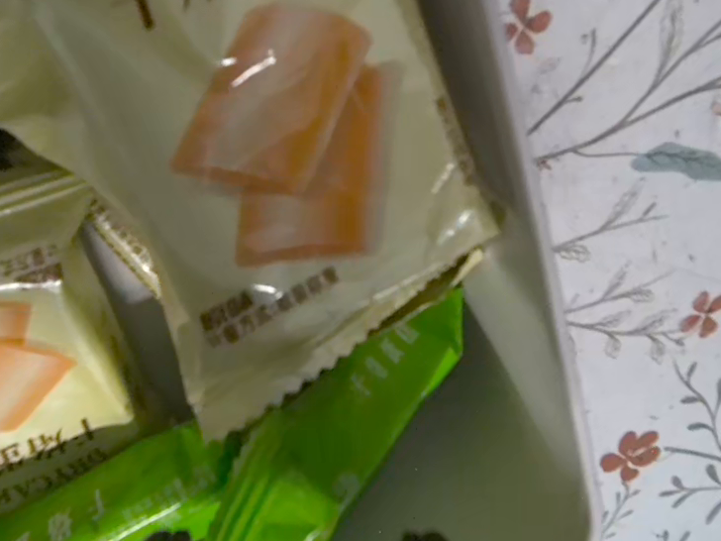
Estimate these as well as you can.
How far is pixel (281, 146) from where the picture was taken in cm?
Looks like 8 centimeters.
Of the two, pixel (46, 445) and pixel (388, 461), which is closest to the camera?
Pixel (46, 445), it seems.
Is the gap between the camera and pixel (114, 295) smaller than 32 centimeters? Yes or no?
Yes.
